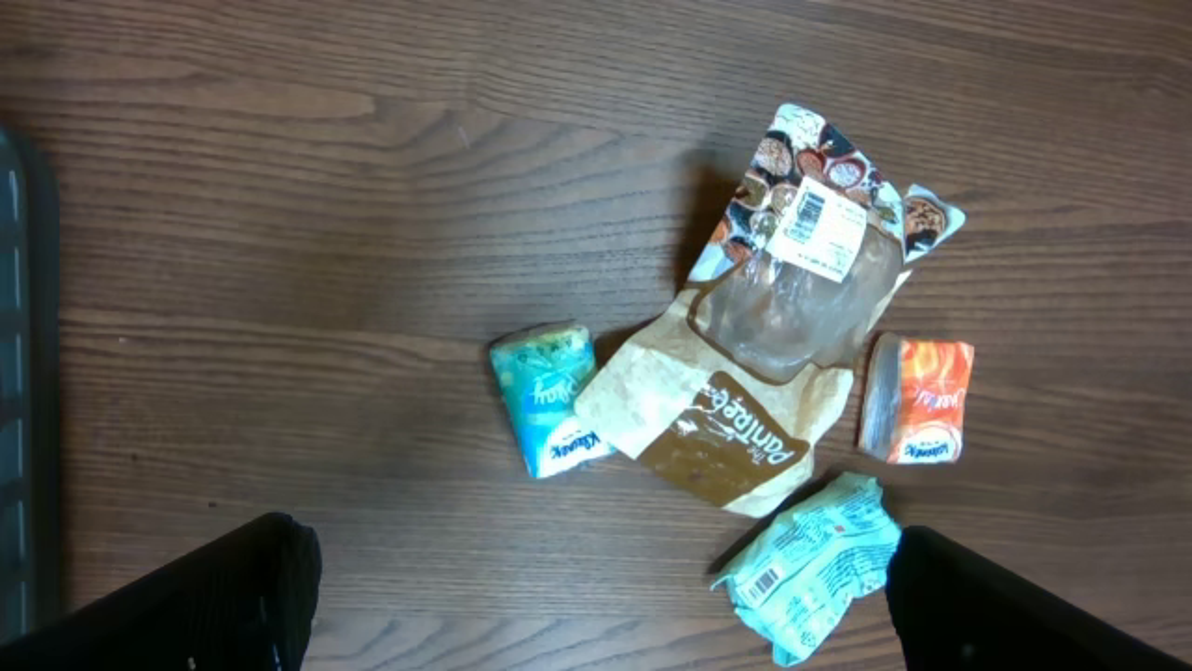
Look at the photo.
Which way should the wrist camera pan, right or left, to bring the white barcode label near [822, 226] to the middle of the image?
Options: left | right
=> right
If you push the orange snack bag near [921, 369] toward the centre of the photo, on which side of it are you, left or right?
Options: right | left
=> right
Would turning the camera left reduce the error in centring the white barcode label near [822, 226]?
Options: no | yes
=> no
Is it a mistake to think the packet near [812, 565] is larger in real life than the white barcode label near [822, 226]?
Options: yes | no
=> no
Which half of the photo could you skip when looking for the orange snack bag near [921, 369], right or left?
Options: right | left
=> left
